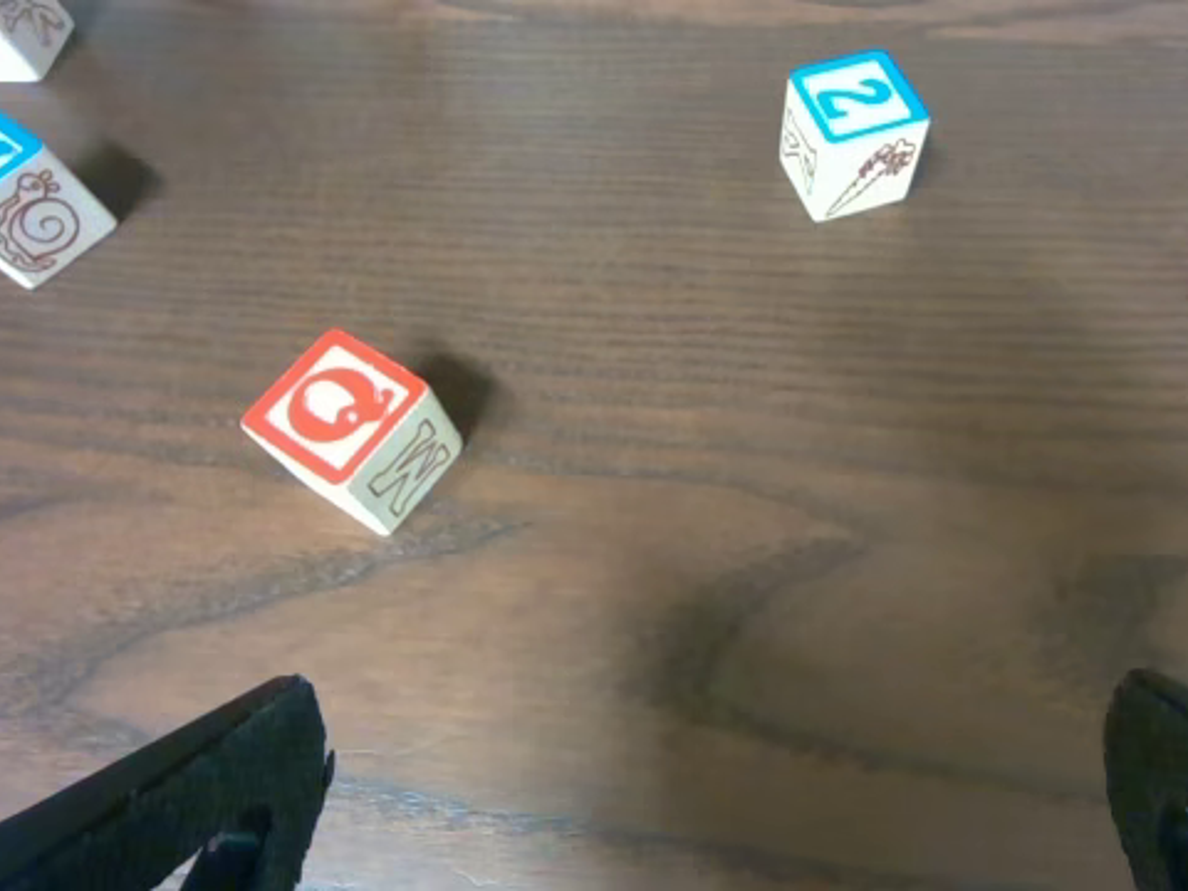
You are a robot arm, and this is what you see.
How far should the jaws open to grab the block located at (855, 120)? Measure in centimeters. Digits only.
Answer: 4
